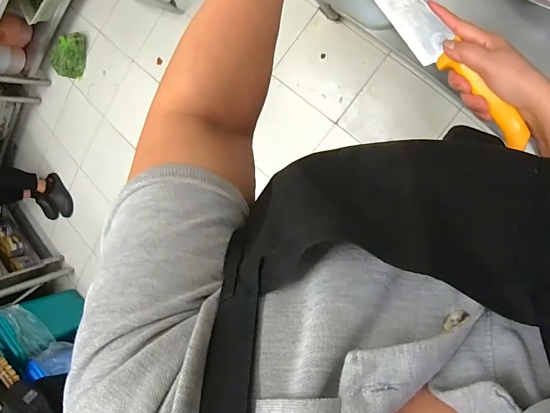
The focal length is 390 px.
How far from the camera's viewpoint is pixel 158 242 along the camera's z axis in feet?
0.678

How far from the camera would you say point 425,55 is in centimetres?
37.4

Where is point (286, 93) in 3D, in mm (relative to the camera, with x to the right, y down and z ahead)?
(40, -396, 1333)

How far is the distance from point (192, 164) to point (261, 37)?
0.446ft

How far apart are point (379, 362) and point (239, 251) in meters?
0.108

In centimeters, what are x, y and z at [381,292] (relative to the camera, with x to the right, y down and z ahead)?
(4.9, 4.0, 17.3)

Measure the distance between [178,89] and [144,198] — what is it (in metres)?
0.103

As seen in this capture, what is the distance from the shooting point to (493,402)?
121mm

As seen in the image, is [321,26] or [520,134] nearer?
[520,134]

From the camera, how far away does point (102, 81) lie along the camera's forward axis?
1645 mm

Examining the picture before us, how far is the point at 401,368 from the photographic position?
135 mm

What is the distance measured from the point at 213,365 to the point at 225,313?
0.094ft

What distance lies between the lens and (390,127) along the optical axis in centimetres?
118.4

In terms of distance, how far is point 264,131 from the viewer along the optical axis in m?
1.399

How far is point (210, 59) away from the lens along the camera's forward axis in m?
0.292

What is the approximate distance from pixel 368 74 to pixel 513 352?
3.841 feet

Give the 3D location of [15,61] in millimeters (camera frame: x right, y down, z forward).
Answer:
(-1291, -697, 1519)

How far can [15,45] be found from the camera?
1.451 metres

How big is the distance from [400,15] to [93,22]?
5.675 feet
